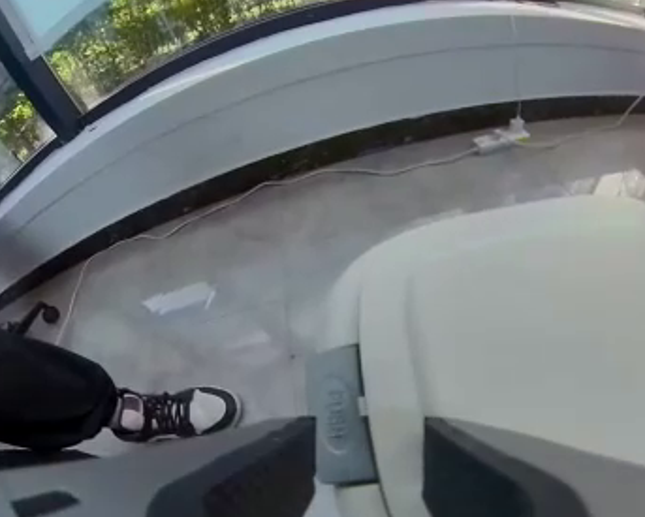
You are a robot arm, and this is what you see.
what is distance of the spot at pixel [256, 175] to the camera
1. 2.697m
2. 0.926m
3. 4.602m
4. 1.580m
2
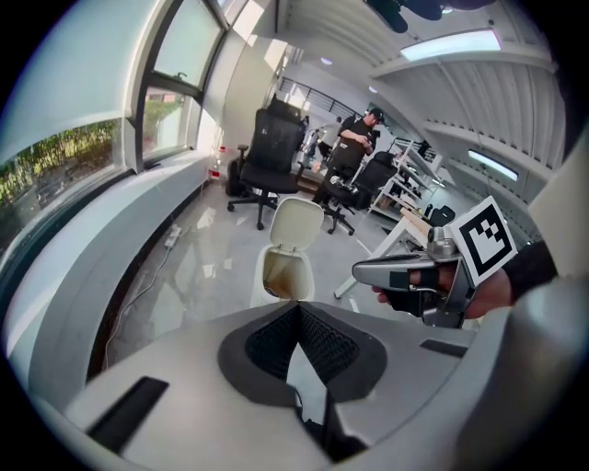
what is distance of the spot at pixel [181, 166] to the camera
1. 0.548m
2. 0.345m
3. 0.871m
3
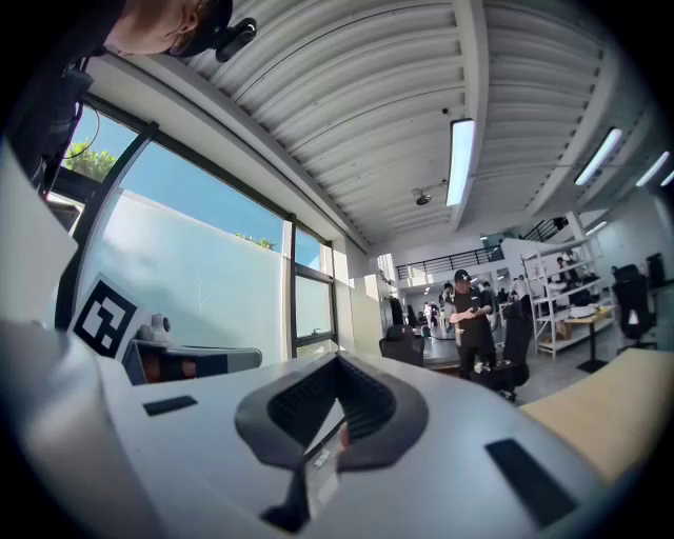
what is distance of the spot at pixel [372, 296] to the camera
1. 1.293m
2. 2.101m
2
